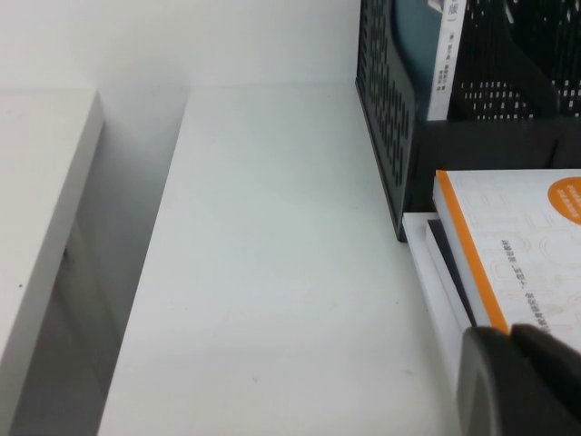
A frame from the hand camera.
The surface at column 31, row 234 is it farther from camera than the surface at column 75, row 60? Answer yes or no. No
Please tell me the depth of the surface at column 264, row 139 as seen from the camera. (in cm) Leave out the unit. 52
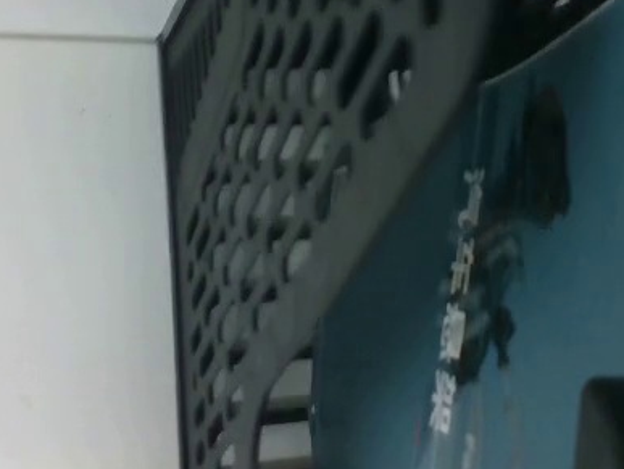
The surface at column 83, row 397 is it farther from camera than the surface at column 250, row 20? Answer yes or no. Yes
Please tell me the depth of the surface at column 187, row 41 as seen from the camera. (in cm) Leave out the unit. 38
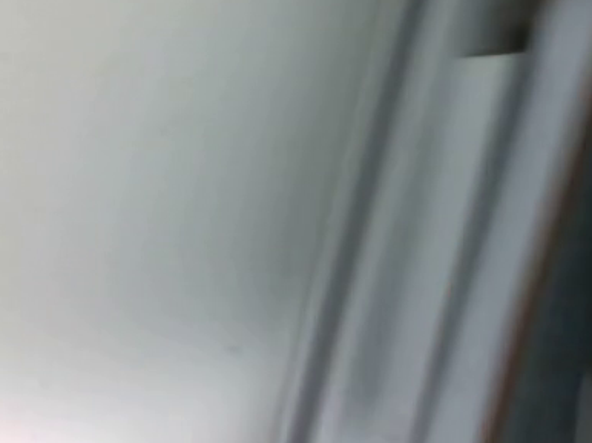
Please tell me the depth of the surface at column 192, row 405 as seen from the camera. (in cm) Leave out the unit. 24
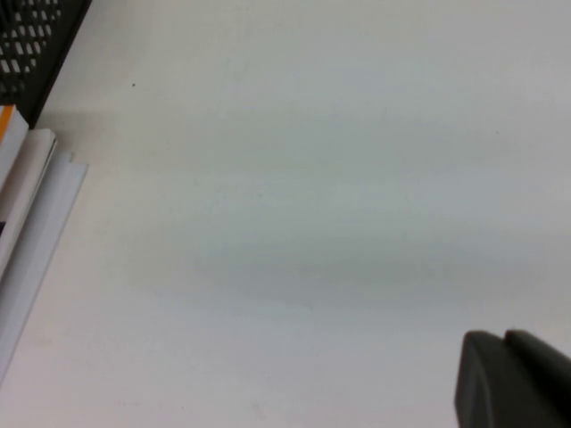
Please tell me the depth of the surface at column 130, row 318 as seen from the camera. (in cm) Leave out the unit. 34
